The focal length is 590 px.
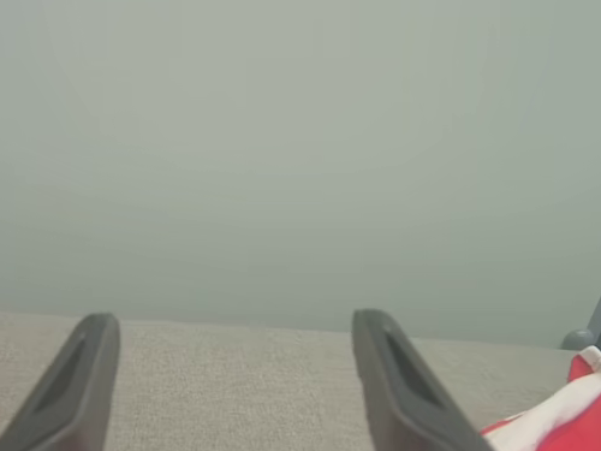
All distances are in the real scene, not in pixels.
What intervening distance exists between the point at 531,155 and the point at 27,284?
0.613m

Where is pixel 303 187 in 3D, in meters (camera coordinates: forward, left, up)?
(0.694, -0.002, 0.043)

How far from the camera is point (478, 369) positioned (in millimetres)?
419

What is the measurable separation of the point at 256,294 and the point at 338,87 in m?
0.261

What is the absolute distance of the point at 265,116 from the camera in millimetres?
657

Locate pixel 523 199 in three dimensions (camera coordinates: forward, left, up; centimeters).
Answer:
(74.8, -26.7, 3.0)

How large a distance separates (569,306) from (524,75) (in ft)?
1.053

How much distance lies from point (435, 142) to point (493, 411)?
0.396m

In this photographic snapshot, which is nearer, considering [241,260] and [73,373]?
[73,373]

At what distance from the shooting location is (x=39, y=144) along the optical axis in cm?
62.4

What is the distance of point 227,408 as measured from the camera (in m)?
0.318

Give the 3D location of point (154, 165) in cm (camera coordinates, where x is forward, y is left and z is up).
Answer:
(65.5, 16.2, 6.6)

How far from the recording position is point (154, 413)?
301mm

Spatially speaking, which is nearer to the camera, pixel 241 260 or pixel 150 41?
pixel 150 41

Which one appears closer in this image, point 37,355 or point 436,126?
point 37,355

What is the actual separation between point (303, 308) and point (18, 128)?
0.391m

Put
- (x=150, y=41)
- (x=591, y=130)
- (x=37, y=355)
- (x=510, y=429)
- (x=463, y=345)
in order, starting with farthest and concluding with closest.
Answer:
1. (x=591, y=130)
2. (x=150, y=41)
3. (x=463, y=345)
4. (x=37, y=355)
5. (x=510, y=429)

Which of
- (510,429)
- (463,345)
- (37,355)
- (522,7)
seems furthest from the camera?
(522,7)

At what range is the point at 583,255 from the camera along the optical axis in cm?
79.2

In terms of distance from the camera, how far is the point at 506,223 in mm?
755

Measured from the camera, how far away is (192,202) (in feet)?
2.221

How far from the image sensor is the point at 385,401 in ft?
0.275

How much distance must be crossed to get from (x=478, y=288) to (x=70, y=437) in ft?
2.486
